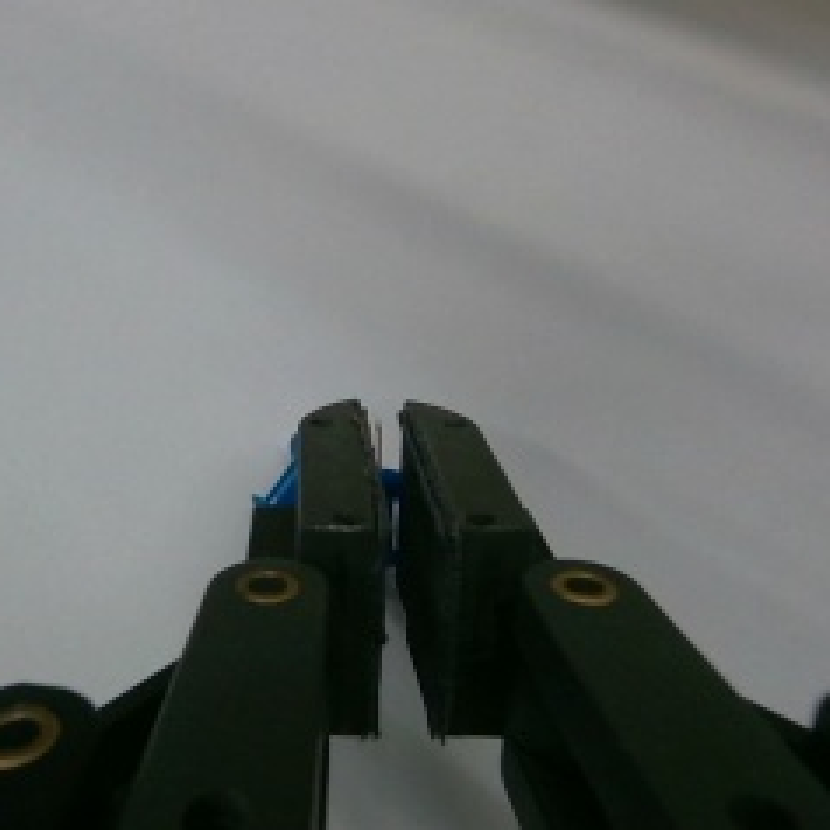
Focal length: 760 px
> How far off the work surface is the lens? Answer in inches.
4.3 inches
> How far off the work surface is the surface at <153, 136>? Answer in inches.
0.0 inches
